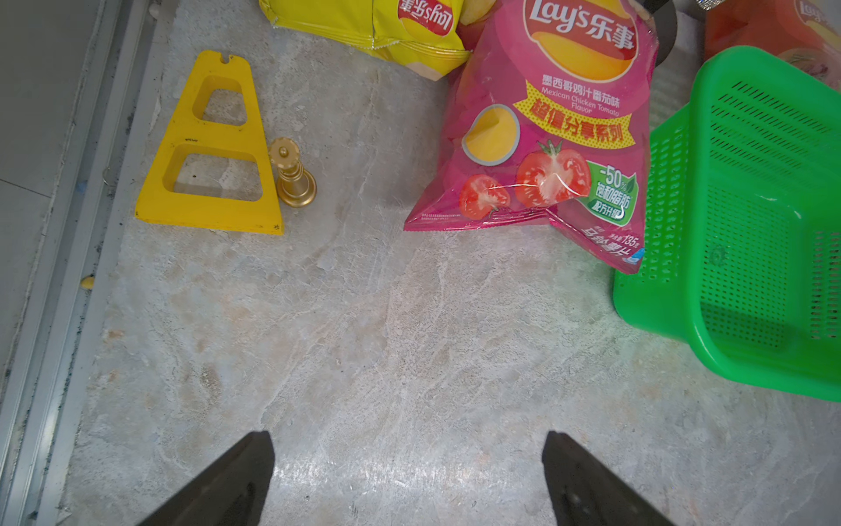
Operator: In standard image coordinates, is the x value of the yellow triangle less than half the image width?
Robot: yes
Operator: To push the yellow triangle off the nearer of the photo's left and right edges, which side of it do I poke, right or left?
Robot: right
